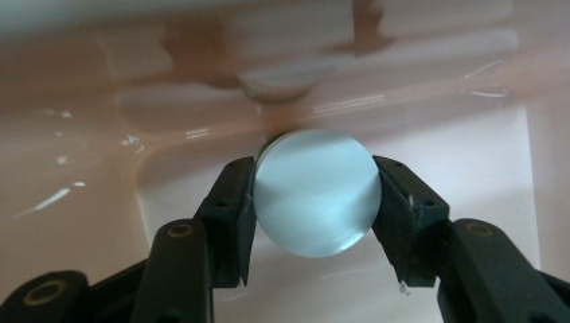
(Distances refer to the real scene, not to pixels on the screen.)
Q: How far is the spot at (219, 123) to the spot at (254, 100)?
A: 2.0 cm.
Q: What's the distance from my viewpoint to the spot at (210, 226)?
A: 7.2 cm.
Q: Length of the straight line joining the spot at (210, 226) and the spot at (307, 42)?
A: 9.9 cm.
Q: 7 cm — is the spot at (254, 100) closer than that to the camera? Yes or no?
A: No.
Q: Work out whether the spot at (324, 175) or the spot at (219, 123) is the more distant one.
A: The spot at (219, 123).
Q: What distance separates the spot at (432, 47) from the camera?
A: 14.2 cm.
Q: Find the distance between the spot at (219, 94) and the camera.
A: 13.5 cm.
